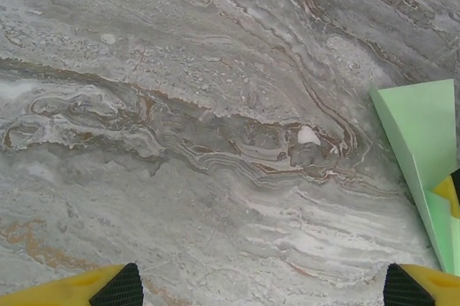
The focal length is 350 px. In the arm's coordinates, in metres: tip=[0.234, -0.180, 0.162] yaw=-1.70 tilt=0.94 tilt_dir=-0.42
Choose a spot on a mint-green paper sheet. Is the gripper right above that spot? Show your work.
Mint-green paper sheet: pixel (416, 113)
Going straight down, the gripper lands at: (176, 302)
Error right in the image: about 0.202 m
Error up in the image: about 0.166 m
Image right, in the arm's axes = (cos(yaw), sin(yaw)) = (cos(-1.70), sin(-1.70)) = (-0.129, -0.992)
Image up, in the arm's axes = (-sin(yaw), cos(yaw)) = (0.992, -0.129)
Move = error right * image right + error up * image up = 0.202 * (-0.129, -0.992) + 0.166 * (0.992, -0.129) = (0.139, -0.222) m
New position = tip + move = (0.234, -0.180) + (0.139, -0.222) = (0.373, -0.402) m
Distance to move = sqrt(0.139^2 + (-0.222)^2) = 0.262 m
Lined up (within 0.02 m)? 0.262 >= 0.02, so no
